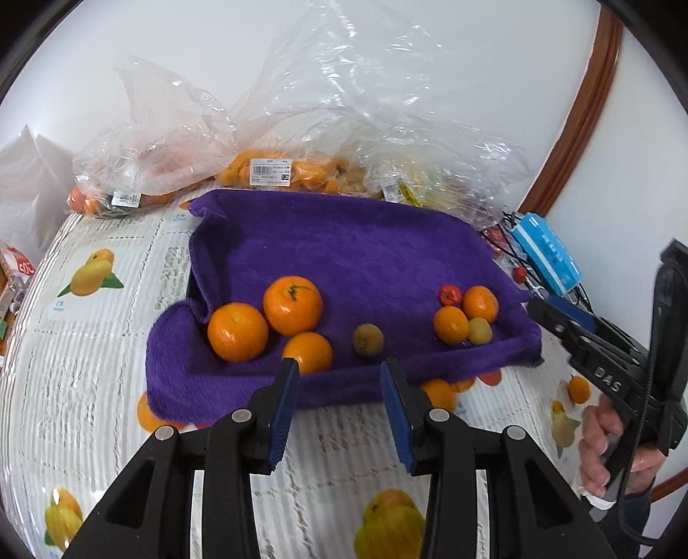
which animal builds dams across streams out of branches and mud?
a beaver
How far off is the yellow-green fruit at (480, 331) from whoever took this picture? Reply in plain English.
The estimated depth of the yellow-green fruit at (480, 331) from the camera is 22.6 centimeters.
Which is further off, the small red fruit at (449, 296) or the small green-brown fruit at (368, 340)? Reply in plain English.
Of the pair the small red fruit at (449, 296) and the small green-brown fruit at (368, 340), the one farther out is the small red fruit.
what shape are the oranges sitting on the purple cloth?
they're round, like slightly squashed balls.
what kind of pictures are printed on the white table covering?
it has colourful pictures of fruit printed on it.
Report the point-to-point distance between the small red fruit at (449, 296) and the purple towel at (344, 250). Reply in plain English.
Taking depth into account, the small red fruit at (449, 296) and the purple towel at (344, 250) are 12.0 centimeters apart.
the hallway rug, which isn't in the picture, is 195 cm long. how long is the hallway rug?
195 cm
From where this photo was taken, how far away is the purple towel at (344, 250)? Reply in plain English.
The camera is separated from the purple towel at (344, 250) by 27.9 centimeters.
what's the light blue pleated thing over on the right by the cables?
it looks like a disposable face mask.
